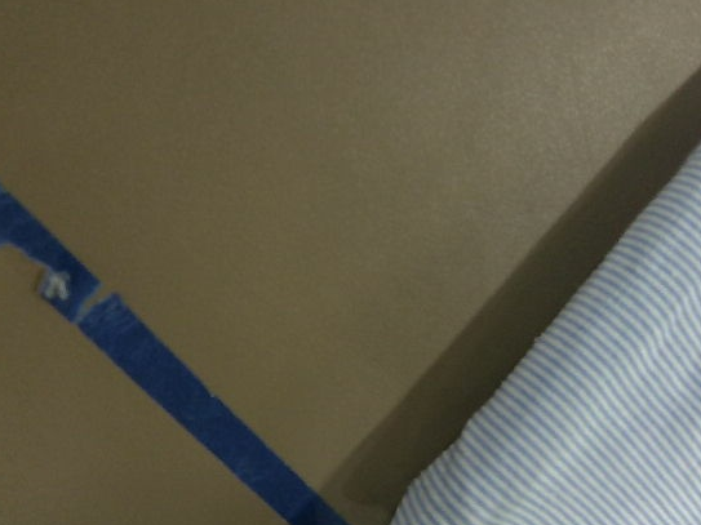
For this image, determine the depth of point (70, 430). Give it in cm. A rough figure will do. Answer in a sentence.
It's roughly 13 cm from the lens.
For this image, determine the depth of point (283, 18). Give it in cm. A rough figure will do. Answer in a sentence.
It's roughly 12 cm from the lens.
For this image, determine the depth of point (258, 312). Give it in cm. A rough figure will do. Answer in a sentence.
It's roughly 14 cm from the lens.
For this image, determine the depth of point (8, 386). Give it in cm. A rough figure will do. Answer in a sentence.
It's roughly 12 cm from the lens.
For this image, determine the depth of point (141, 488). Give it in cm. A rough figure will do. Answer in a sentence.
It's roughly 14 cm from the lens.
For this image, determine the depth of point (590, 414). Give it in cm. A rough figure will do. Answer in a sentence.
It's roughly 14 cm from the lens.
